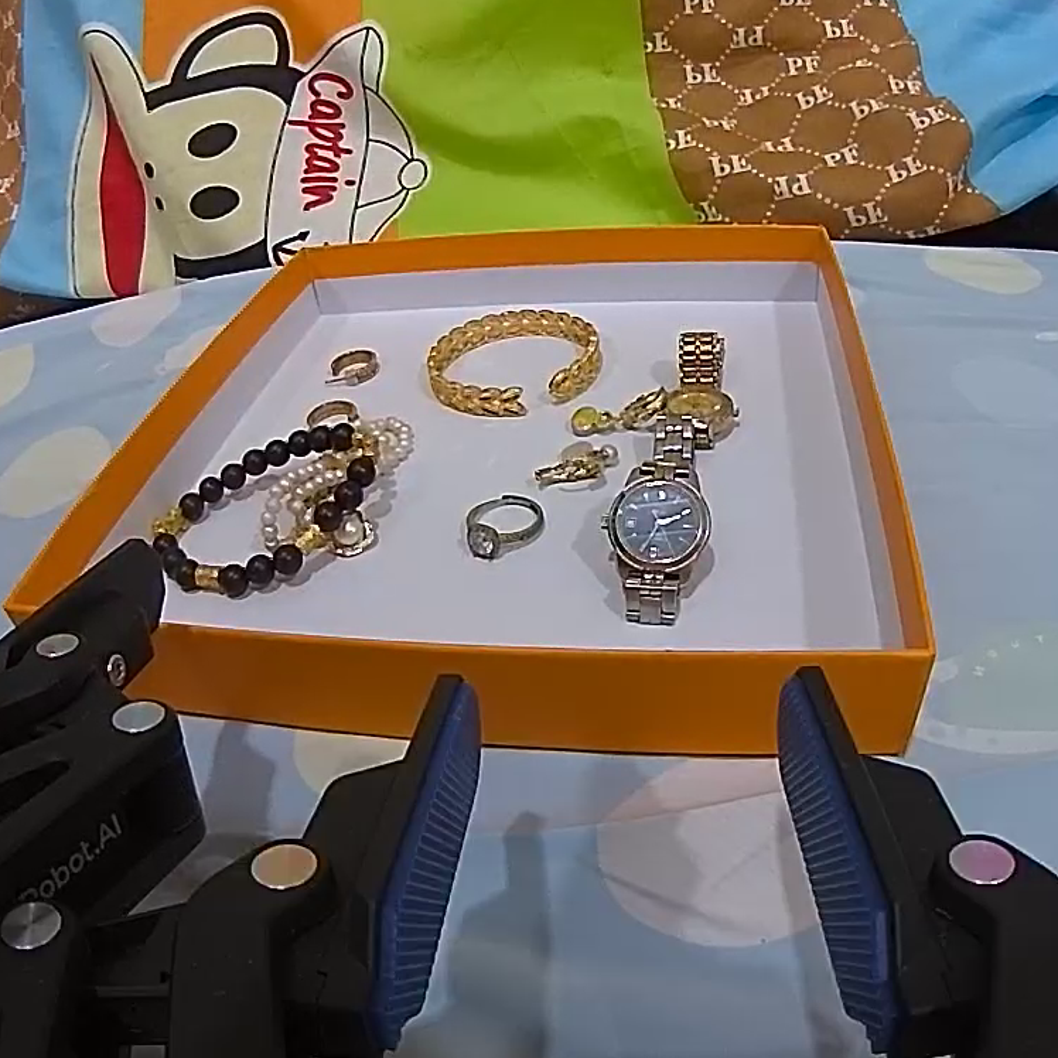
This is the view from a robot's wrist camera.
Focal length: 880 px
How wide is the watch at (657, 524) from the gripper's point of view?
2.5cm
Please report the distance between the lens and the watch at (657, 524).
20.7cm
